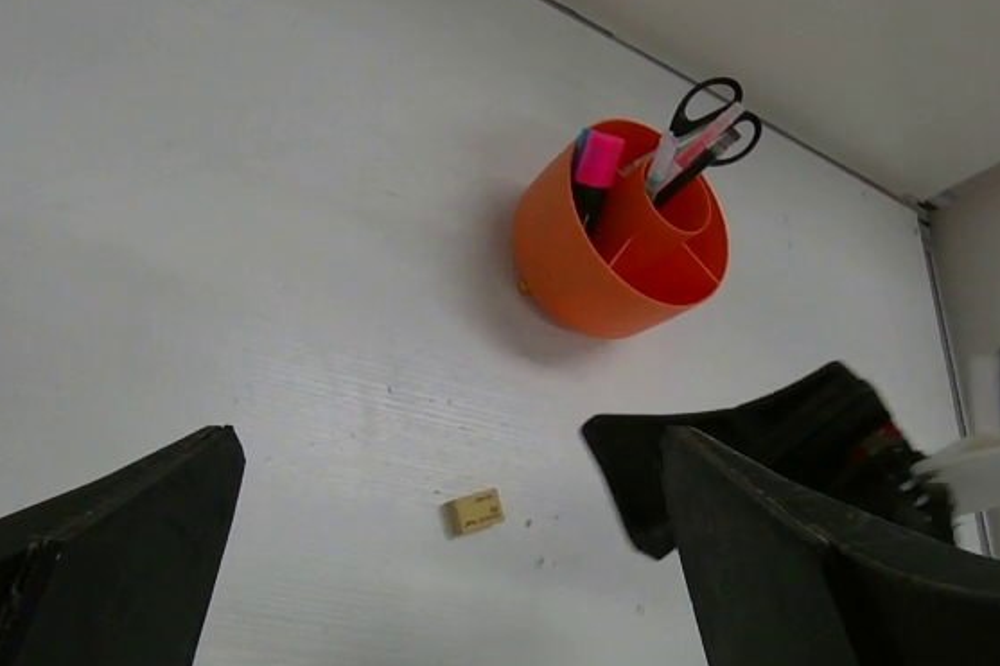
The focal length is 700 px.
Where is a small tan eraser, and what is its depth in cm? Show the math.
Position in the image: (478, 510)
Edge pixels: (451, 520), (500, 503)
Size in pixels = √((500 − 451)² + (520 − 503)²) = 52 px
Real size ≈ 3.5 cm
Distance = focal length × real size ÷ size in pixels = 700 × 3.5 ÷ 52 = 47.1 cm
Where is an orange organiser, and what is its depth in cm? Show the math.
Position in the image: (654, 264)
Edge pixels: (515, 225), (725, 270)
Size in pixels = √((725 − 515)² + (270 − 225)²) = 215 px
Real size ≈ 16.0 cm
Distance = focal length × real size ÷ size in pixels = 700 × 16.0 ÷ 215 = 52.1 cm
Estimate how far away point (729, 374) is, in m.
0.626
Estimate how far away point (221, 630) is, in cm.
36.8
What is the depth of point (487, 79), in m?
0.590
